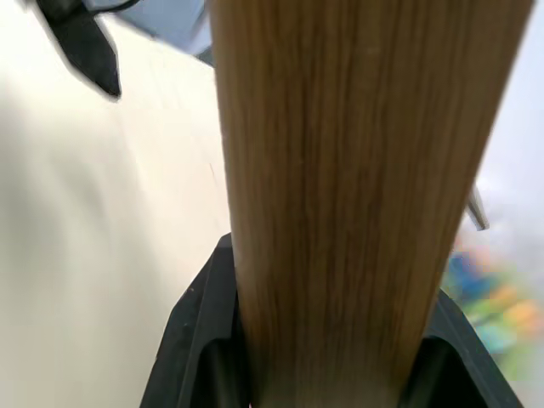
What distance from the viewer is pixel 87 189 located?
274 mm

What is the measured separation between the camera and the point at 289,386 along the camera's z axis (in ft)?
0.202

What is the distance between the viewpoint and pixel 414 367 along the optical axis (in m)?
0.060

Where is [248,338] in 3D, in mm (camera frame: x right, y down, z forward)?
(-3, 24, 59)

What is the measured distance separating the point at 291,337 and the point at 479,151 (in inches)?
1.60

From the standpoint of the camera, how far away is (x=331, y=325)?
0.183 ft

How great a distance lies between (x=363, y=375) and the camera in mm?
60

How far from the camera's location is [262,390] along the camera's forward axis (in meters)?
0.063

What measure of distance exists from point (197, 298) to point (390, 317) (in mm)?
35

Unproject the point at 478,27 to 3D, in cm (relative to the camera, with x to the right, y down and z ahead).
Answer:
(2.5, -2.1, 3.9)

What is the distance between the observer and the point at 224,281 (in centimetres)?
6.7

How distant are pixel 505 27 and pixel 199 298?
0.062m

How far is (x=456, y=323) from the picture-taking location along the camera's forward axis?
62mm

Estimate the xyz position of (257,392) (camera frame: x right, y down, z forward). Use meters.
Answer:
(-0.002, 0.036, 0.063)

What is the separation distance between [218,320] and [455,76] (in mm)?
52

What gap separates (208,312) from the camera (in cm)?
6.1
